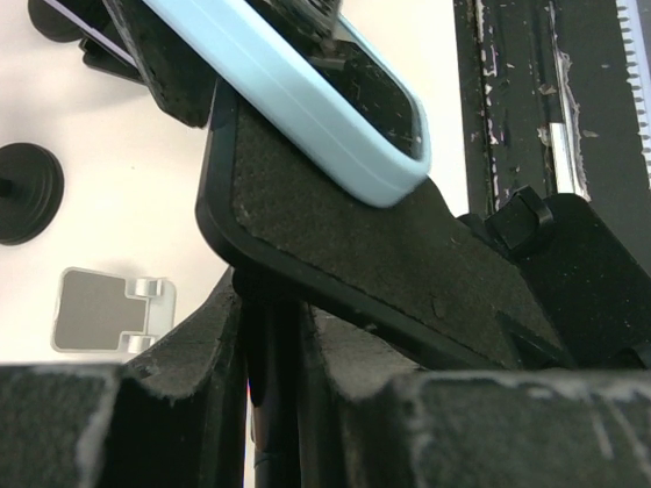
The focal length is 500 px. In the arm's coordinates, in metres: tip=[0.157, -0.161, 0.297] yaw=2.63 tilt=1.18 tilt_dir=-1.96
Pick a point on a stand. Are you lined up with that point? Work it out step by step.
Stand: at (359, 267)
Where the gripper would land if lowered vertically: (375, 323)
Offset right in the picture ≈ 0.032 m (measured parallel to the ground, though from here the point appears left of the landing spot)
Offset up in the picture ≈ -0.008 m (measured parallel to the ground, though from here the point appears above the landing spot)
Picture right, in the arm's axes = (cos(yaw), sin(yaw)) = (cos(2.63), sin(2.63)) = (-0.872, 0.490)
Picture up, in the arm's axes = (-sin(yaw), cos(yaw)) = (-0.490, -0.872)
Move = offset right · picture right + offset up · picture up = 0.032 · (-0.872, 0.490) + (-0.008) · (-0.490, -0.872) = (-0.024, 0.023) m
New position = tip + move = (0.157, -0.161) + (-0.024, 0.023) = (0.133, -0.138) m
Distance to move = √((-0.024)² + 0.023²) = 0.033 m
Lined up (within 0.02 m)? 0.033 ≥ 0.02, so no
